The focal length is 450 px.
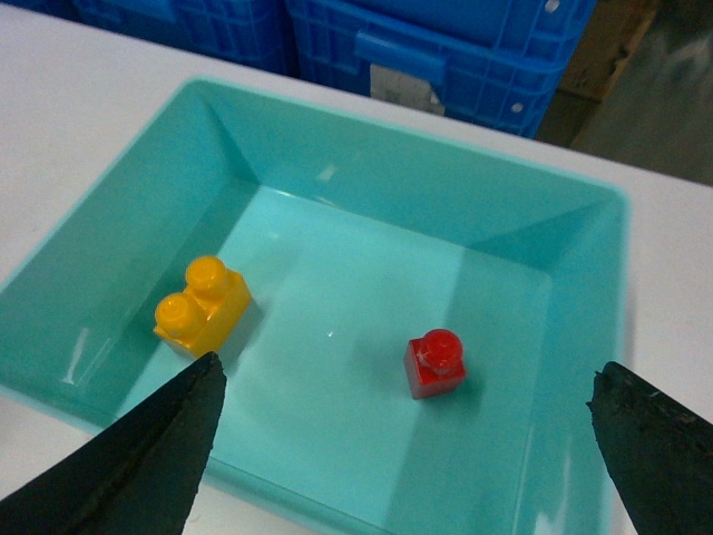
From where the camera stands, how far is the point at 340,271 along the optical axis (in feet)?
1.181

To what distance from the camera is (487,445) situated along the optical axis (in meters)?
0.294

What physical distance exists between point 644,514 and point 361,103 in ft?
1.489

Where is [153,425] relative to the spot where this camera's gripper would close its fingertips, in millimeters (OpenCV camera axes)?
(-45, 2, -25)

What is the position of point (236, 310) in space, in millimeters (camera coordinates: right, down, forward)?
(-91, 23, 326)

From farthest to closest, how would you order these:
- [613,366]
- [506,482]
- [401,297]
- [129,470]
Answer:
[401,297] > [506,482] > [613,366] > [129,470]

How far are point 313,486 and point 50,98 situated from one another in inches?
18.42

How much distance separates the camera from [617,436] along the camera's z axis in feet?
0.298

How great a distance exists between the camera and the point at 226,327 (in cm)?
32.0

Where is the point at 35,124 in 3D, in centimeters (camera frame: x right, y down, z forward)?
(-32.5, -15.4, 44.5)

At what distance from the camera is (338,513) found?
0.271 m

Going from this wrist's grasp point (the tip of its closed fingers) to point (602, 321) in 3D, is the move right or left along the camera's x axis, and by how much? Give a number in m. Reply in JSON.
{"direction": "right", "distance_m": 0.125}

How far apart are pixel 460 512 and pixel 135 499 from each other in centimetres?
25.2

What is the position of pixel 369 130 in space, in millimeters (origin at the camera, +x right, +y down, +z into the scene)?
(5, -102, 309)

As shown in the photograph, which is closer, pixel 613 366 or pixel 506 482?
pixel 613 366

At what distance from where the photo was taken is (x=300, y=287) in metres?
0.352

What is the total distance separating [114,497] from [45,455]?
0.290 metres

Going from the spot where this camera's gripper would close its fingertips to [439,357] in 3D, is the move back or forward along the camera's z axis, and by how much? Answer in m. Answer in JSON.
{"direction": "forward", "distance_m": 0.168}

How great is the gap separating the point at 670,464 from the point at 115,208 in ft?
1.009

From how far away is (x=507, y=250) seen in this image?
1.167ft

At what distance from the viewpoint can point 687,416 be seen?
86 millimetres

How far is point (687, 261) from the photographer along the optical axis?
374mm

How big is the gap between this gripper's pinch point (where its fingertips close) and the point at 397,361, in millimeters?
226

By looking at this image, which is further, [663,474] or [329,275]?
[329,275]

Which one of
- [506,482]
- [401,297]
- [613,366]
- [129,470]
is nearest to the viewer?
[129,470]

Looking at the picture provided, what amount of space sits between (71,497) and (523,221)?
1.029 ft

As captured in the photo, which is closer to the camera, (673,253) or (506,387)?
(506,387)
